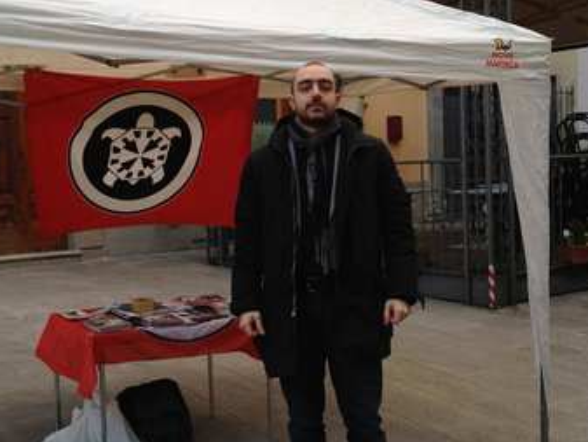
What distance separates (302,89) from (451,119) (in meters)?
12.8

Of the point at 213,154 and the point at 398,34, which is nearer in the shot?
the point at 398,34

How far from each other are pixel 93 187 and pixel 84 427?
1128 millimetres

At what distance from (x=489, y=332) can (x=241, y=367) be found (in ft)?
6.89

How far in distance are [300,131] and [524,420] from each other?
2.42 m

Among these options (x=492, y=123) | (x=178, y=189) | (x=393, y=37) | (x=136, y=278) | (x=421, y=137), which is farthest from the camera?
(x=421, y=137)

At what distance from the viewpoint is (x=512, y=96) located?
422 cm

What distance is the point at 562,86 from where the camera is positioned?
600 inches

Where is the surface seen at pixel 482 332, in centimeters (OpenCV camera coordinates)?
(144, 85, 705)

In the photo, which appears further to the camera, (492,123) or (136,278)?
(136,278)

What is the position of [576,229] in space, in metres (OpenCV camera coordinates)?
(2.64, 0.08, 8.66)

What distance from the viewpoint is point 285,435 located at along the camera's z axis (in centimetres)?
458

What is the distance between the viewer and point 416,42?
3.94 metres

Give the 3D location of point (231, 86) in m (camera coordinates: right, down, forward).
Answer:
(-0.32, -0.68, 4.68)

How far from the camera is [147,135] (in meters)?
4.52

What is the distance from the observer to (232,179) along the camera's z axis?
4.75 metres

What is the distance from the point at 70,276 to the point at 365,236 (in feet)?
25.4

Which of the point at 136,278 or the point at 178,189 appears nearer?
the point at 178,189

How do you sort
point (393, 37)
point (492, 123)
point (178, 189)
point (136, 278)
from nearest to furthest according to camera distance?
point (393, 37) → point (178, 189) → point (492, 123) → point (136, 278)

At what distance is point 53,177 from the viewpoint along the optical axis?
4311 mm

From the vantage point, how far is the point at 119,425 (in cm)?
419

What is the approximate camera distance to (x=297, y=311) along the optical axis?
3.20 metres

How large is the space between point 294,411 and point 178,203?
173 centimetres
